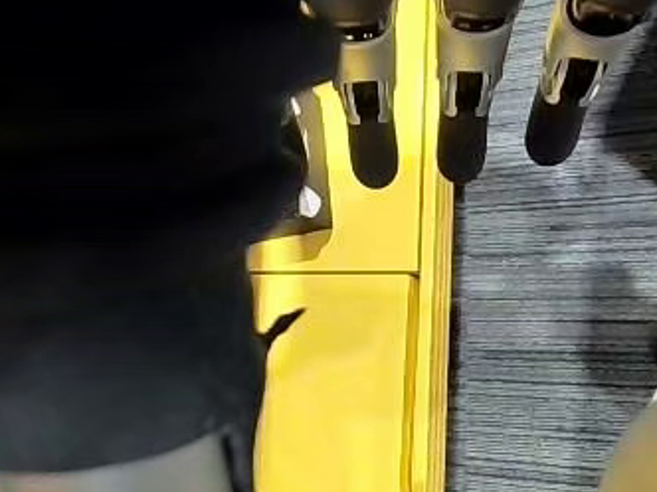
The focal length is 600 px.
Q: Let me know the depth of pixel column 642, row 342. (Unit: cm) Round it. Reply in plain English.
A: In this image, the depth of pixel column 642, row 342 is roughly 51 cm.
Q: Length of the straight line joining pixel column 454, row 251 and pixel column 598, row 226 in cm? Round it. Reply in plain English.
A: A string stretched from pixel column 454, row 251 to pixel column 598, row 226 would measure 15 cm.
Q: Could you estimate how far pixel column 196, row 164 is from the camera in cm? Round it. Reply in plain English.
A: In this image, the depth of pixel column 196, row 164 is roughly 6 cm.
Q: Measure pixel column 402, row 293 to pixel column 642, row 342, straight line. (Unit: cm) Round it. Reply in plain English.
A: The actual distance between pixel column 402, row 293 and pixel column 642, row 342 is close to 26 cm.
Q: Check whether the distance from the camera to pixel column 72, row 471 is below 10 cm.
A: Yes
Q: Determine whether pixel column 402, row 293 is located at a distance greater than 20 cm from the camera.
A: Yes
